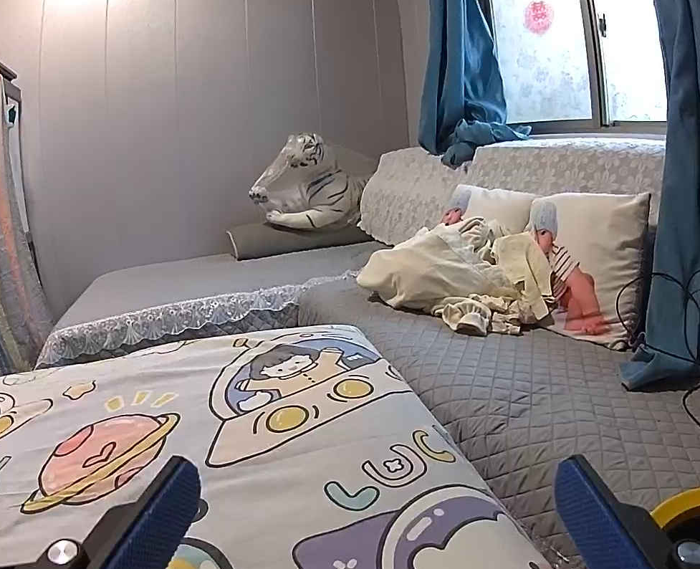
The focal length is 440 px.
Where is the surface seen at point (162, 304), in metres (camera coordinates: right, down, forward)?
(-0.647, 0.058, 1.421)

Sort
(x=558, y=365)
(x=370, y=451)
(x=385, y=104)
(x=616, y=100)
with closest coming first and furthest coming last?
(x=370, y=451) < (x=558, y=365) < (x=616, y=100) < (x=385, y=104)

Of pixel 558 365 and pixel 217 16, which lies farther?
pixel 217 16

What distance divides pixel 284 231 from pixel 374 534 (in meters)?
2.023

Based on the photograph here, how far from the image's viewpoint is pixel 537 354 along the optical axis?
853 millimetres

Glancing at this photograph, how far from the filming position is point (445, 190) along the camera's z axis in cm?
177.0

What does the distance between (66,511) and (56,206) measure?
221.8cm

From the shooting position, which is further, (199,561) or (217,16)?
(217,16)

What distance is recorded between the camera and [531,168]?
1.368 meters

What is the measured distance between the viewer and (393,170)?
221.4 cm

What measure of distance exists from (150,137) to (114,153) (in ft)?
0.695

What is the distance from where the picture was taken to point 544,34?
5.466ft

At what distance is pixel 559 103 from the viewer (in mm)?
1705

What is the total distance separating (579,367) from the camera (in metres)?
0.779

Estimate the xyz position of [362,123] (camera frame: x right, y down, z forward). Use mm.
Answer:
(67, -971, 2531)

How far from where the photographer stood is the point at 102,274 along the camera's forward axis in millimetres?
2134

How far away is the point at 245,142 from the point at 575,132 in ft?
5.488

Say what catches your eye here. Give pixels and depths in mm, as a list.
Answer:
- cartoon-print space blanket (251, 463): 374 mm
- grey quilted cover (559, 384): 718 mm
- plush white tiger (309, 183): 2276 mm
